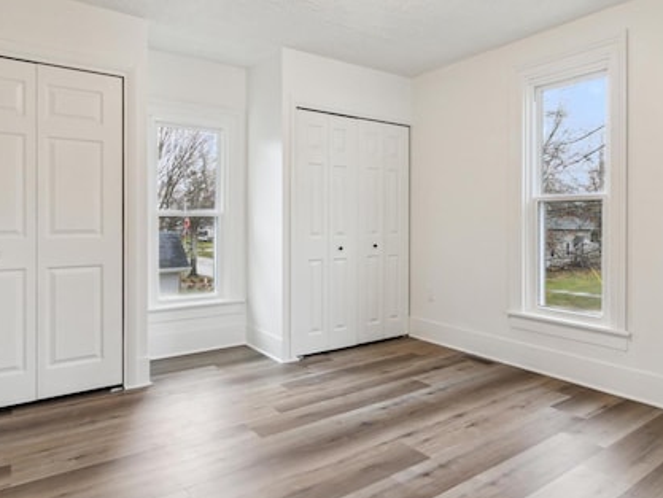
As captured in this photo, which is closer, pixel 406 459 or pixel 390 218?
pixel 406 459

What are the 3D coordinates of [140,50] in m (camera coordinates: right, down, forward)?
(-1.34, -1.42, 3.56)

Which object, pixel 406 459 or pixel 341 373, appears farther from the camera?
pixel 341 373

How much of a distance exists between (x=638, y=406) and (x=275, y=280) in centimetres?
285

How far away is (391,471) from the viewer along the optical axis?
2.38 meters

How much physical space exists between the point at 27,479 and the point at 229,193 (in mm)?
2776

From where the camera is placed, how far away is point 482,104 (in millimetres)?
4137

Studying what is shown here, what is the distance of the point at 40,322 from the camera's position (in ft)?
11.0

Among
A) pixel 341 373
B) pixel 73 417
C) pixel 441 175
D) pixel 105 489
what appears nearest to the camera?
pixel 105 489

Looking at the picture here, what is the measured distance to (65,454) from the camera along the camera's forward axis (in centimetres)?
267

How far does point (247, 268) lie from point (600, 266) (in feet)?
10.0

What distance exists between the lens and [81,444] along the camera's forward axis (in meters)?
2.78

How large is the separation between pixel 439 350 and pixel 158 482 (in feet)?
9.05

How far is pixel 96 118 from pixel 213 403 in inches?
81.7

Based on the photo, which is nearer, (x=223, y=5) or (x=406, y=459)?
(x=406, y=459)

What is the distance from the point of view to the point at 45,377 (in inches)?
134

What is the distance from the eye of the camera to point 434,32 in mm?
3659

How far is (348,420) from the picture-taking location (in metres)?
2.99

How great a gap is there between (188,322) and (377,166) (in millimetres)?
2246

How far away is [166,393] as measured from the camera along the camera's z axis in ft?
11.5

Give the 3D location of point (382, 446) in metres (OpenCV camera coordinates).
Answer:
(0.28, 1.04, 2.65)

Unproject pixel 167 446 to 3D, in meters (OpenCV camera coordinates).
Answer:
(-0.84, 1.03, 2.71)

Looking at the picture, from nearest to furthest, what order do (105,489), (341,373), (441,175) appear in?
(105,489)
(341,373)
(441,175)
